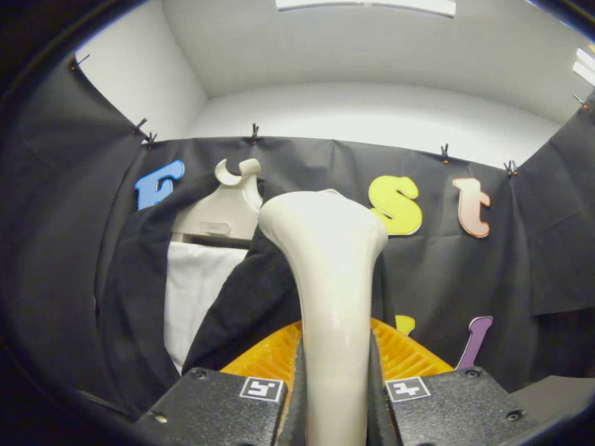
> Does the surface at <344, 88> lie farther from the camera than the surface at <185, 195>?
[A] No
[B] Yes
B
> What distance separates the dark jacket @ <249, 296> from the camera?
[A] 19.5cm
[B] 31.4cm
A
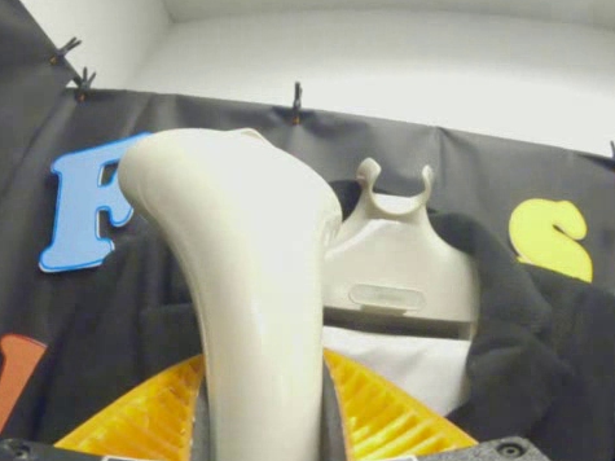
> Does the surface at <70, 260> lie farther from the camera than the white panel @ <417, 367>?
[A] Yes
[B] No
A
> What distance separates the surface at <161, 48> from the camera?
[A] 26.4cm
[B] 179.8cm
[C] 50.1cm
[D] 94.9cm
B
